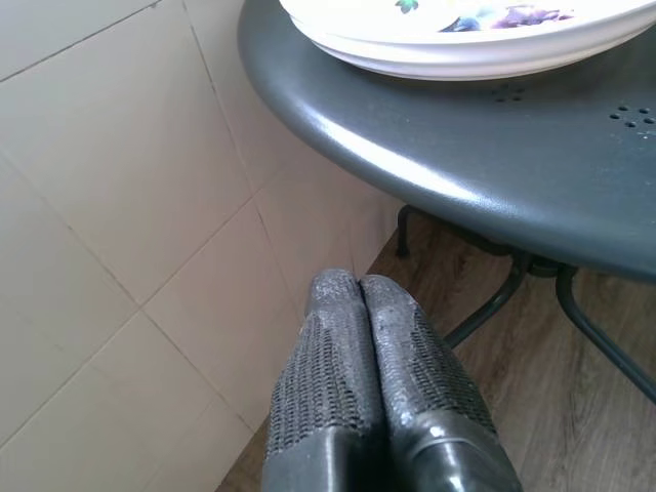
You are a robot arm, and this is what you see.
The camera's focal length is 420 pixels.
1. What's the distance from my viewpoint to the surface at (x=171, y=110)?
It's about 0.398 metres away.
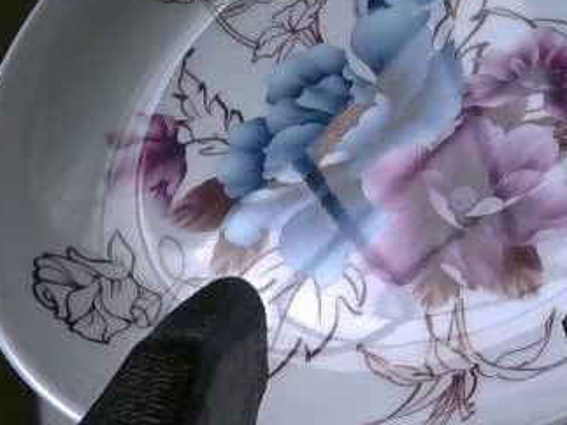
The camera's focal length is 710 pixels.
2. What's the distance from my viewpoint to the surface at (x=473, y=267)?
It's about 0.137 metres away.
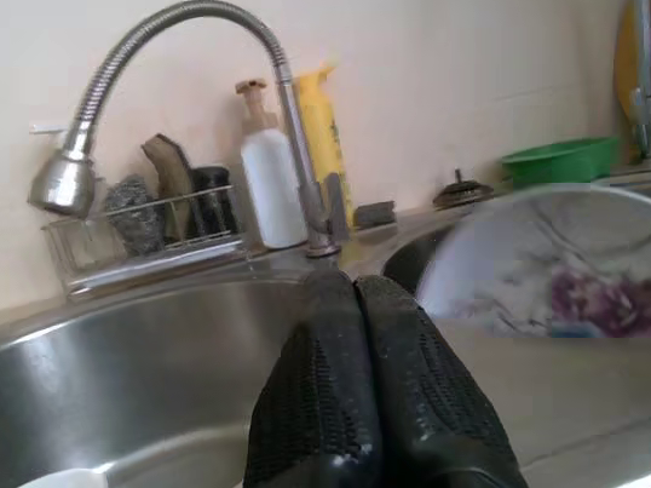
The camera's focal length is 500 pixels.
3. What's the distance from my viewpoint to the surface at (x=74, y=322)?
It's about 0.468 metres away.
